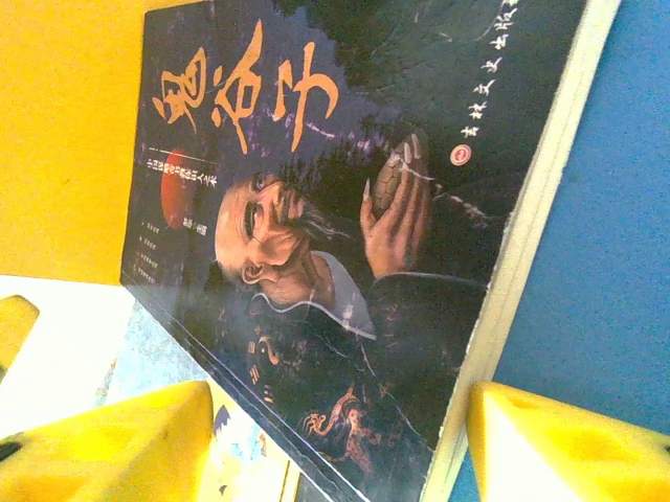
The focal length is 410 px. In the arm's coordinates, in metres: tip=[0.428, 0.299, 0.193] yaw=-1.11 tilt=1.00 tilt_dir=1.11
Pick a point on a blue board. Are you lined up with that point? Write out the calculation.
Blue board: pixel (608, 210)
Spot straight below the gripper: (373, 398)
Offset right in the picture ≈ 0.054 m
Offset up in the picture ≈ 0.040 m
Picture right, in the arm's axes = (cos(yaw), sin(yaw)) = (cos(-1.11), sin(-1.11)) = (0.445, -0.896)
Picture up, in the arm's axes = (-sin(yaw), cos(yaw)) = (0.896, 0.445)
Move = offset right × picture right + offset up × picture up = 0.054 × (0.445, -0.896) + 0.040 × (0.896, 0.445) = (0.060, -0.031) m
Target = tip + move = (0.428, 0.299) + (0.060, -0.031) = (0.488, 0.268) m
Distance to move = √(0.060² + (-0.031)²) = 0.068 m
Lined up (within 0.02 m)? 0.068 ≥ 0.02, so no
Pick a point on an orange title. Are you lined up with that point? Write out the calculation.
Orange title: pixel (299, 103)
Spot straight below the gripper: (373, 398)
Offset right in the picture ≈ -0.025 m
Offset up in the picture ≈ 0.094 m
Picture right, in the arm's axes = (cos(yaw), sin(yaw)) = (cos(-1.11), sin(-1.11)) = (0.445, -0.896)
Picture up, in the arm's axes = (-sin(yaw), cos(yaw)) = (0.896, 0.445)
Move = offset right × picture right + offset up × picture up = -0.025 × (0.445, -0.896) + 0.094 × (0.896, 0.445) = (0.073, 0.064) m
Target = tip + move = (0.428, 0.299) + (0.073, 0.064) = (0.501, 0.363) m
Distance to move = √(0.073² + 0.064²) = 0.097 m
Lined up (within 0.02 m)? 0.097 ≥ 0.02, so no
